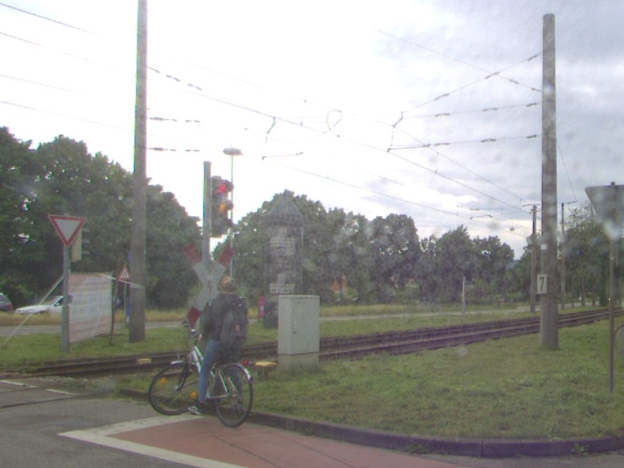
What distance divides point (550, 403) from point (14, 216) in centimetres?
5414

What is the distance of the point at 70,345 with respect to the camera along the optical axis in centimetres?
1808

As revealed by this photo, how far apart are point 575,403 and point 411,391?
2.22 meters

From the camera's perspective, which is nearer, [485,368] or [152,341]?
[485,368]

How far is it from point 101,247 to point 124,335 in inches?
1484

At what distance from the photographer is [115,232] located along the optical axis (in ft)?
195

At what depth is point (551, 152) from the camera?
56.5ft

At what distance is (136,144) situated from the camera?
67.0 ft

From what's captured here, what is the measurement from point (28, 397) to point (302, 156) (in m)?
10.5

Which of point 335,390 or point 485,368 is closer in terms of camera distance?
point 335,390

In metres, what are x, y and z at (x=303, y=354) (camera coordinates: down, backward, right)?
(2.04, -11.75, -0.12)

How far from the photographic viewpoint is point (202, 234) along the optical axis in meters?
65.5

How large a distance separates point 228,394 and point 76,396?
12.5 feet

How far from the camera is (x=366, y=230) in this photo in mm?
79827

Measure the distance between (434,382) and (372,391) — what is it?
1241 mm

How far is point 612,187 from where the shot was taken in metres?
8.73

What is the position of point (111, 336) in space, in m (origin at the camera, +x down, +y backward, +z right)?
(2.71, -19.08, -5.25)

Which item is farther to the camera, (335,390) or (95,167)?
(95,167)

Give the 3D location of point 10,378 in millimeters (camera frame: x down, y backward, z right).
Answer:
(2518, -12939, -5266)

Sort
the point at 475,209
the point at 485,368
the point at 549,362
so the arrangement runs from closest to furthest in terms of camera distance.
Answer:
1. the point at 485,368
2. the point at 549,362
3. the point at 475,209

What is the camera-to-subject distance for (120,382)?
12390 millimetres

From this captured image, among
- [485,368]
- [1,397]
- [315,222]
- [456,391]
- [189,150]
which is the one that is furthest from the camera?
[315,222]

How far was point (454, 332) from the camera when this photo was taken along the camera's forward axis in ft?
92.2
